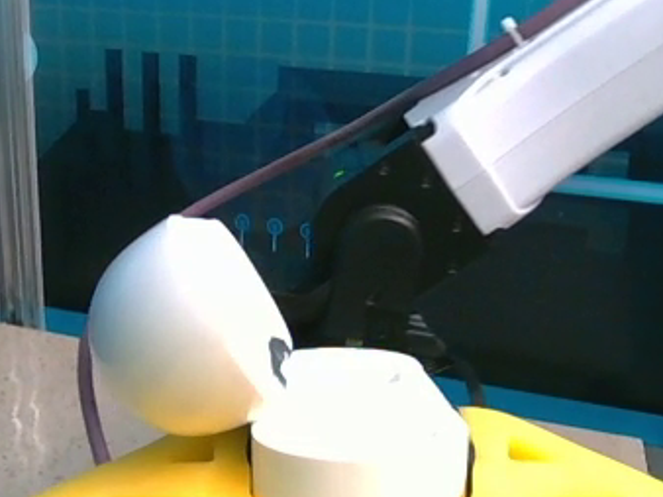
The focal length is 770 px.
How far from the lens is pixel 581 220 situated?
0.700 metres

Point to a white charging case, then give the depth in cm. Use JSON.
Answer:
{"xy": [359, 496], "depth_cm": 6.7}

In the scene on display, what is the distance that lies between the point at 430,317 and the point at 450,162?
0.495 m

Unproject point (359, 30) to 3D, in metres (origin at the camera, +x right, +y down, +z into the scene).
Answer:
(0.027, -0.206, 0.707)

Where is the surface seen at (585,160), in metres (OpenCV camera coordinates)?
(0.102, -0.036, 0.303)

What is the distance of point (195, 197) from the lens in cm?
81.3

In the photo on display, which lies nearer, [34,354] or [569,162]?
[569,162]

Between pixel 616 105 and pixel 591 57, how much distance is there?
22mm

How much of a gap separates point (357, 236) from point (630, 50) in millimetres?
128

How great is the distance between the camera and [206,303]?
2.69 inches

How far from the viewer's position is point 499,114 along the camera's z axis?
0.959 feet

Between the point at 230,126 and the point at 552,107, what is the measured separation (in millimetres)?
523

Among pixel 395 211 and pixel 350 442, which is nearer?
pixel 350 442

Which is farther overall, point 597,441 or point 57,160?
point 57,160

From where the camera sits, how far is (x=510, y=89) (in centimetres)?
29.1

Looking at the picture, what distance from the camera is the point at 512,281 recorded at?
737 millimetres

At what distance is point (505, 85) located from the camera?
0.292 m

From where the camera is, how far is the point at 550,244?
71.5 cm
